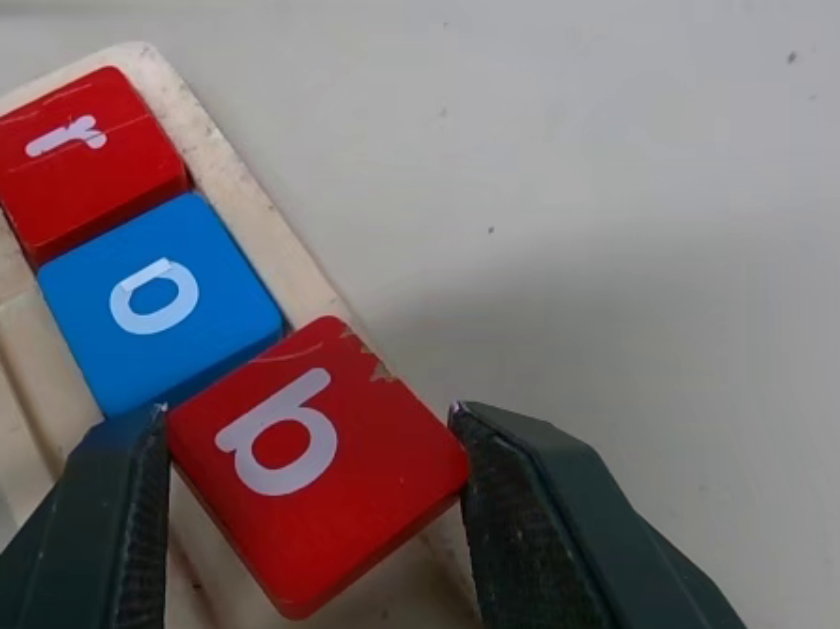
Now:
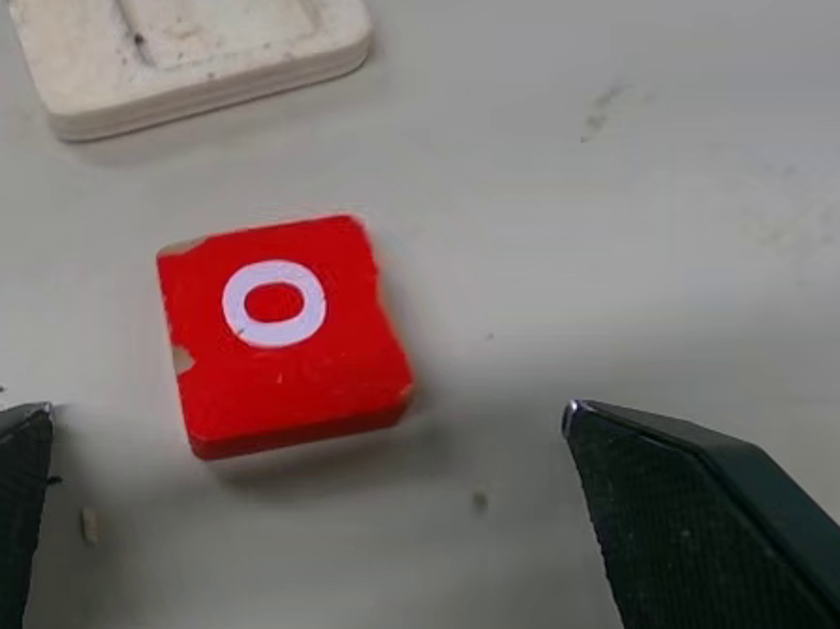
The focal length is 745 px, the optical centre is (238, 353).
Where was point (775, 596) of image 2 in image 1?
on the gripper
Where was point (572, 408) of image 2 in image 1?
on the gripper
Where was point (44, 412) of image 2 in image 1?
on the gripper
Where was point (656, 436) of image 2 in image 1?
on the gripper
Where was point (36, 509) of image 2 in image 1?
on the gripper
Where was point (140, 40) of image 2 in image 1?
out of view
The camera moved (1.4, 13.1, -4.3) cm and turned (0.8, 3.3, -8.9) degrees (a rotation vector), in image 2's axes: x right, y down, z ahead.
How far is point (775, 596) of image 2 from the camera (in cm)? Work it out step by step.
Same point in image 1: it moves with the camera, so can't triangulate
Depth ≈ 6.3 cm
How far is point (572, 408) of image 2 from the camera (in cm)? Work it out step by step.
Same point in image 1: it moves with the camera, so can't triangulate
Depth ≈ 9.4 cm
